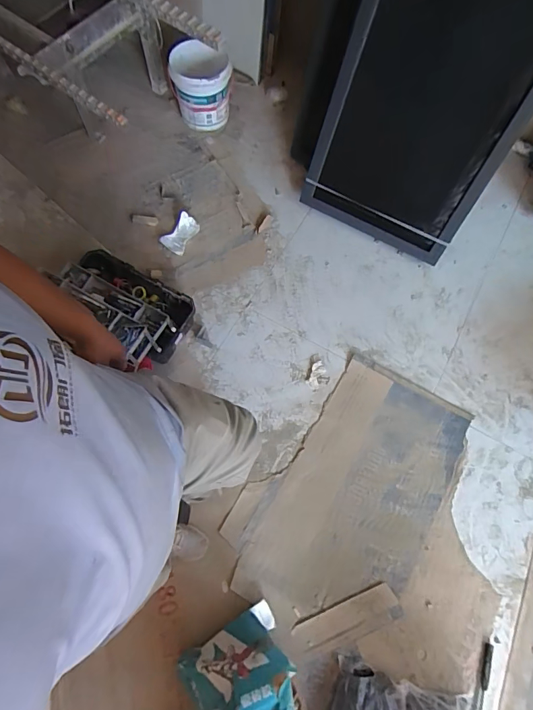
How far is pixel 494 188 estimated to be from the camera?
5.988 ft

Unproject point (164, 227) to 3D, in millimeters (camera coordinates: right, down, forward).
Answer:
(-431, -543, 1777)

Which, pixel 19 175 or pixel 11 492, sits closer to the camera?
pixel 11 492

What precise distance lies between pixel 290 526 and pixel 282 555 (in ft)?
0.299

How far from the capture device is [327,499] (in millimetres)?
1444

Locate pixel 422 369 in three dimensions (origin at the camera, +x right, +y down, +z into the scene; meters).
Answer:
(0.597, 0.055, 1.603)

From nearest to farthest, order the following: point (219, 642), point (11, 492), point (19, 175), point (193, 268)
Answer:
1. point (11, 492)
2. point (219, 642)
3. point (193, 268)
4. point (19, 175)

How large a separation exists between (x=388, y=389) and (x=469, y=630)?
78.6 centimetres

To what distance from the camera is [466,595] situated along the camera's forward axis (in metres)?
1.332

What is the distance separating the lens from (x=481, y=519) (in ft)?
4.663

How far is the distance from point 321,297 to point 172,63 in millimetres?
1304

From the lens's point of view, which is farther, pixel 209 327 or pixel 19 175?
pixel 19 175

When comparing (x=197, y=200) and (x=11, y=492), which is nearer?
(x=11, y=492)

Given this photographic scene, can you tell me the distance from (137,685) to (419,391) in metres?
1.316

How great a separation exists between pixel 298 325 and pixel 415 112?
89.7cm

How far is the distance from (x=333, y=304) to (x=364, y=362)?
0.899 feet

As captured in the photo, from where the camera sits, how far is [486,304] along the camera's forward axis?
1717mm

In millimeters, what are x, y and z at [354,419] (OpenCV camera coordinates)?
(320, 232, 1515)

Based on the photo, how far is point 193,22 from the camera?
1.503 m

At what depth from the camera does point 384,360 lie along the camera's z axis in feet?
5.215

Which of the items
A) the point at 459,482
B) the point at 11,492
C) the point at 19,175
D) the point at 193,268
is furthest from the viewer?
the point at 19,175

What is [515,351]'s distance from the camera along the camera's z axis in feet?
5.364

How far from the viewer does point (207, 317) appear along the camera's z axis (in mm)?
1655
